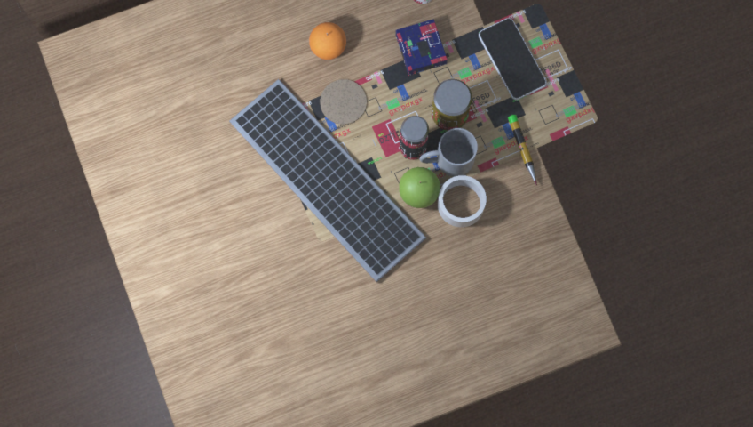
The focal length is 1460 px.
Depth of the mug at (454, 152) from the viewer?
2.88 m
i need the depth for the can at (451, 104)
2.79 m
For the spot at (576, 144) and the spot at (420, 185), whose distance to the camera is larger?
the spot at (576, 144)
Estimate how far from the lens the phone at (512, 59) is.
2.92 m
